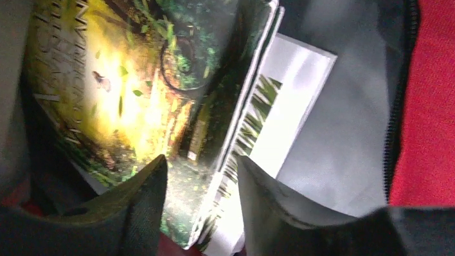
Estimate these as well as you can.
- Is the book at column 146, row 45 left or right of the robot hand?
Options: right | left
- left
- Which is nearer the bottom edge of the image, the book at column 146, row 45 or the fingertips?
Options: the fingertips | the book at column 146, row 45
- the fingertips
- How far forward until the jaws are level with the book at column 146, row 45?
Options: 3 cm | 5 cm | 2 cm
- 5 cm
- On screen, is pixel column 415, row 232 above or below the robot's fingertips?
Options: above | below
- below
